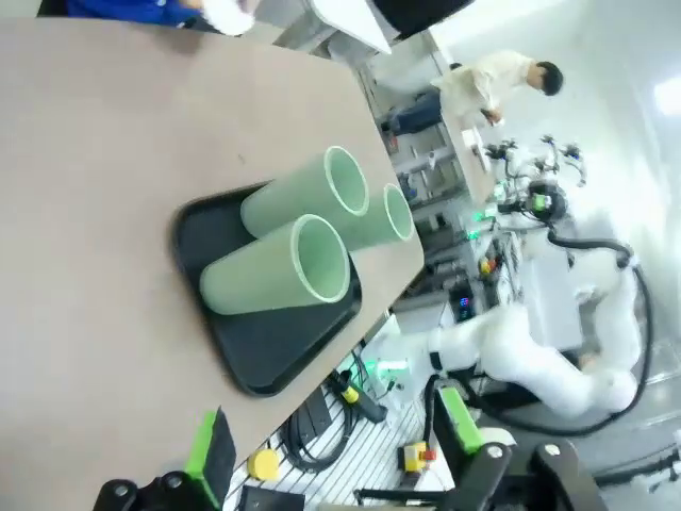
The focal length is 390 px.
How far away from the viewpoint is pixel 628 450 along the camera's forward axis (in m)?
2.21

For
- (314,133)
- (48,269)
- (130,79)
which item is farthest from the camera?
(314,133)

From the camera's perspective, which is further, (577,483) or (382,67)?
(382,67)

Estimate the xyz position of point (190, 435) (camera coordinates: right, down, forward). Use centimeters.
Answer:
(-15.4, 18.5, 36.4)

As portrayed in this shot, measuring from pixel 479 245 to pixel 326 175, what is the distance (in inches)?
77.74

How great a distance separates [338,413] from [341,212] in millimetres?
541

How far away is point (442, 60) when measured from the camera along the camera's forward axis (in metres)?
3.37

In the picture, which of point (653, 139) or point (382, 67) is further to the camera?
point (382, 67)

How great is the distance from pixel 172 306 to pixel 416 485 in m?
0.87

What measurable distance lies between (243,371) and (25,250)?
11.18 inches

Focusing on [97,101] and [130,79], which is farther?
[130,79]

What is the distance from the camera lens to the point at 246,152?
0.54 metres

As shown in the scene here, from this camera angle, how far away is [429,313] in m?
2.27

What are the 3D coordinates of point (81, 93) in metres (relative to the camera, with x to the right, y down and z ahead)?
(-0.277, -0.185, 0.327)

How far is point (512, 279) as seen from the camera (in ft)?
8.11

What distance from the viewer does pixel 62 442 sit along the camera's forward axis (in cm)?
24.8

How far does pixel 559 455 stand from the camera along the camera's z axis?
78 millimetres

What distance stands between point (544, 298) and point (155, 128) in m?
2.33

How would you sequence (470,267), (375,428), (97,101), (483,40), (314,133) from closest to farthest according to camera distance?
(97,101) → (314,133) → (375,428) → (470,267) → (483,40)

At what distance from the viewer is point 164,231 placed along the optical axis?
0.40 metres

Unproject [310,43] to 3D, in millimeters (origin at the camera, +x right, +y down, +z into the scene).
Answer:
(-98, -857, 1339)

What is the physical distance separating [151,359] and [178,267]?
107mm

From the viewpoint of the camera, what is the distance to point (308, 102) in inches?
28.53
